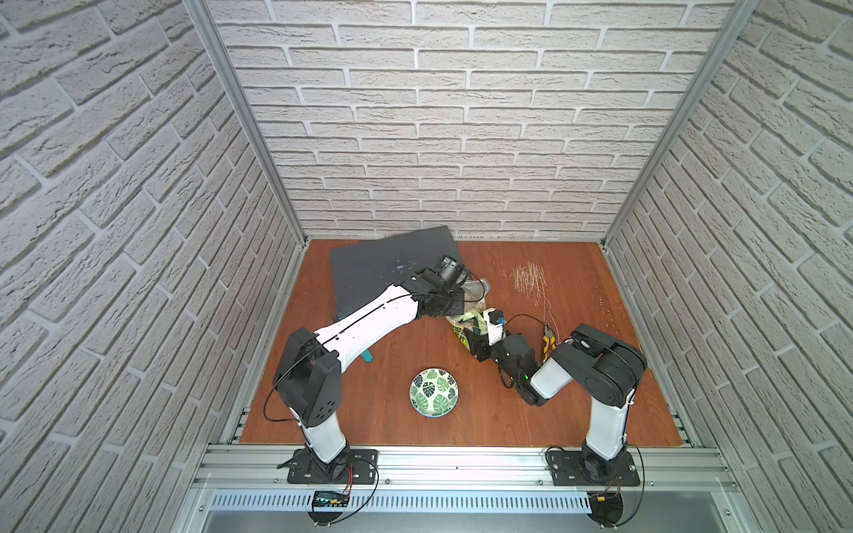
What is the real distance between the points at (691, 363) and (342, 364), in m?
0.910
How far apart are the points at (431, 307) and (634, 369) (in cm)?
35.2
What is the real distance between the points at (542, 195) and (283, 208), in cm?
90.2
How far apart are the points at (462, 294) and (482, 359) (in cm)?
21.8
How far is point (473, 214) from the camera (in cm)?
118.7
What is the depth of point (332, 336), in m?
0.481
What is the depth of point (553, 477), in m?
0.741
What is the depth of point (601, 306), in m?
1.048
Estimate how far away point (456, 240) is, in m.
1.250
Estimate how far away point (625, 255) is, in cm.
117.3
